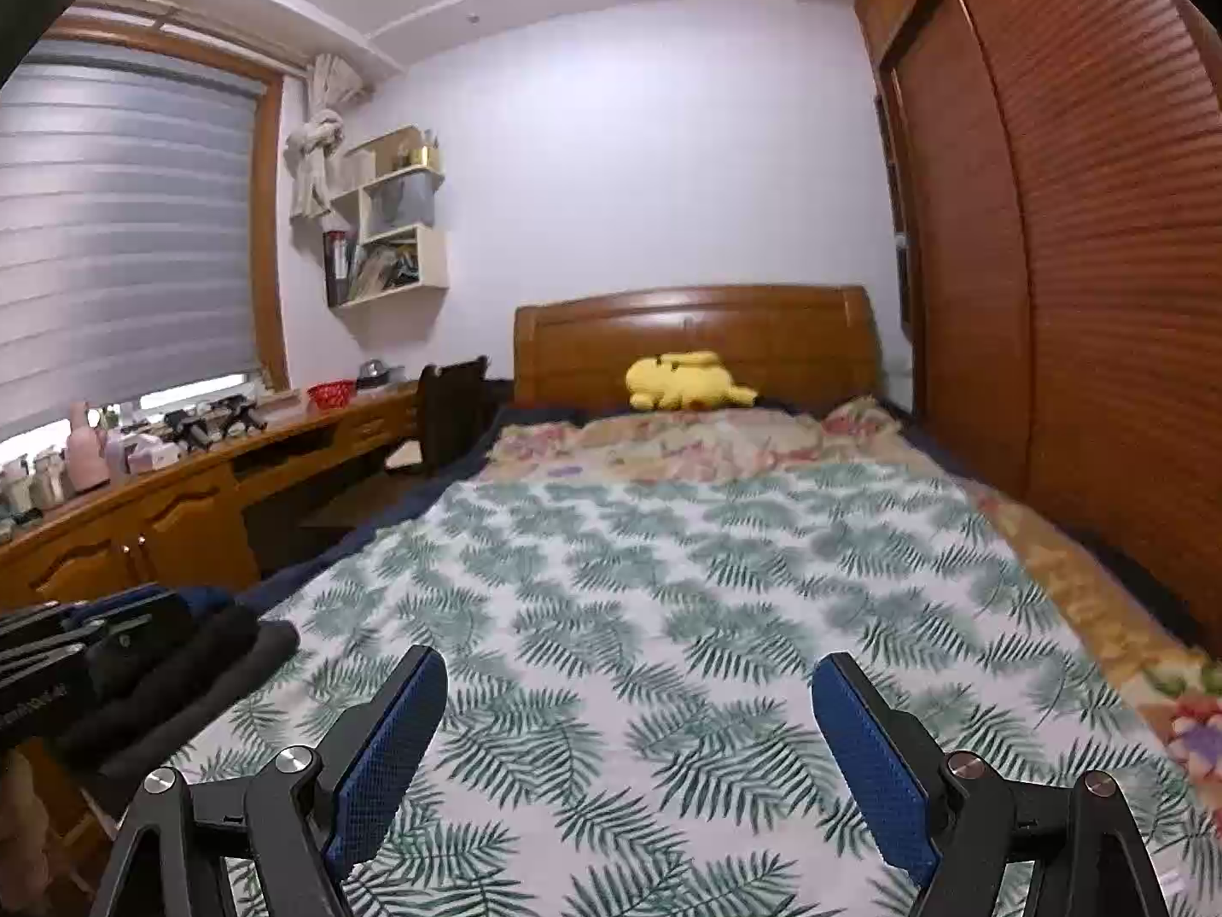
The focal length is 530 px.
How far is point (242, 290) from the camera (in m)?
1.533
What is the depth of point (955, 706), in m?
0.404
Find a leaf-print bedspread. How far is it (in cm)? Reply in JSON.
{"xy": [626, 852], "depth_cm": 33.1}
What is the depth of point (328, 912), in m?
0.044
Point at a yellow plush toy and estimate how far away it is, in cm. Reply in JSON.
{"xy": [669, 382], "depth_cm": 178.6}
